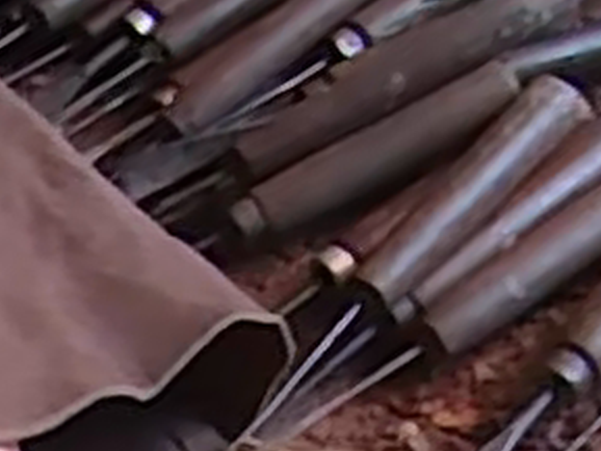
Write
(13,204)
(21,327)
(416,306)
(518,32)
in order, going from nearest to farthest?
(21,327), (13,204), (416,306), (518,32)

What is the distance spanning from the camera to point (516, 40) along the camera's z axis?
488mm

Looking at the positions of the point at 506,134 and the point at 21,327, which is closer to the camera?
the point at 21,327

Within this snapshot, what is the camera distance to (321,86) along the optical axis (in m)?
0.485

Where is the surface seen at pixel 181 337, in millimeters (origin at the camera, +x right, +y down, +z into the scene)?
(-27, 26, 346)

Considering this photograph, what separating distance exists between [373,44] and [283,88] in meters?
0.038

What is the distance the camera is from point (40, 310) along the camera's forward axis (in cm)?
34.7

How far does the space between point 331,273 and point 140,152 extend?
0.076 m

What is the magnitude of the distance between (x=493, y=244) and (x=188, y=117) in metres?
0.107

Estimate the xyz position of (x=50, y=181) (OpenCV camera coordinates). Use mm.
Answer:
(-67, -12, 399)

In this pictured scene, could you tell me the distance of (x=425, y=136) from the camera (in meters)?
0.476

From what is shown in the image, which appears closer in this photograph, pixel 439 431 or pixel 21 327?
pixel 21 327

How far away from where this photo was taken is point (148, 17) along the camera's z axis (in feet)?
1.736

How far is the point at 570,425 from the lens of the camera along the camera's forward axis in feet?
1.366

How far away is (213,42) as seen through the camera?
0.511 metres

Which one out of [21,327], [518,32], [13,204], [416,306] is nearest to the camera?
[21,327]

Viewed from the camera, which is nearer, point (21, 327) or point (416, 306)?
point (21, 327)

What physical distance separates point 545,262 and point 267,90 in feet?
0.358

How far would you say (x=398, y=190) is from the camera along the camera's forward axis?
47.1cm

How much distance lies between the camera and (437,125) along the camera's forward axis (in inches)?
18.80

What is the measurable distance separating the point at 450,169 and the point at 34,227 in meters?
0.133

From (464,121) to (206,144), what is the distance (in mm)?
83

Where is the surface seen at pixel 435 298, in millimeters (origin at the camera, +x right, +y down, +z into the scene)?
(39, 21, 435)
